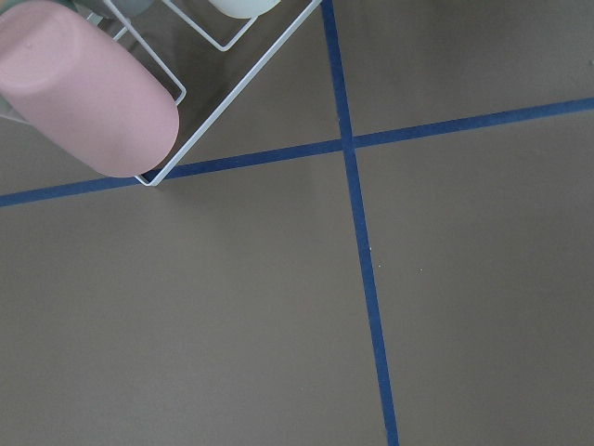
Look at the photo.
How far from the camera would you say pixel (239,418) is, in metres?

0.378

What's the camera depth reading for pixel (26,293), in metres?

0.380

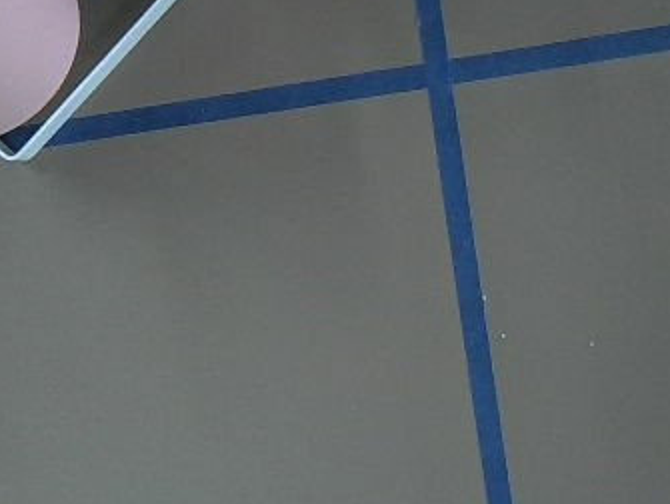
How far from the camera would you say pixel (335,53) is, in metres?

0.365

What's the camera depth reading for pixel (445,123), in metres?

0.366

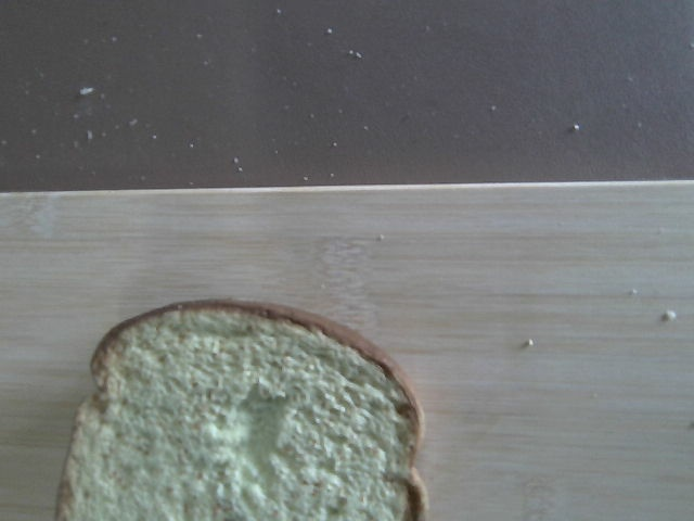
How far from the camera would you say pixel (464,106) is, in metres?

0.178

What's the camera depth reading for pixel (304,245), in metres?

0.170

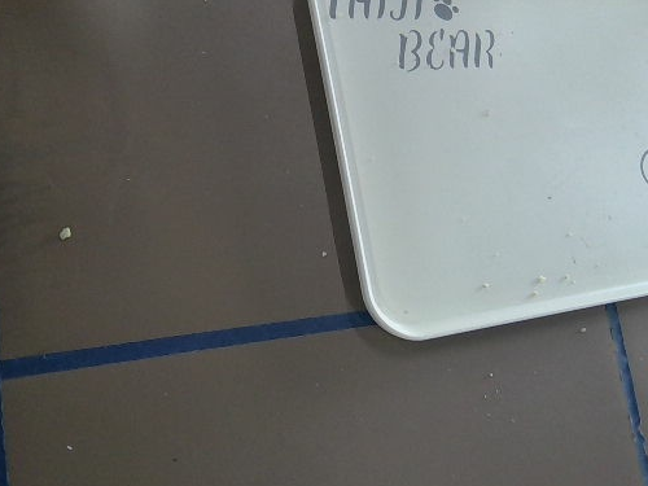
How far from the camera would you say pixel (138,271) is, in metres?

0.329

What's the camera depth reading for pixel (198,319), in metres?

0.335

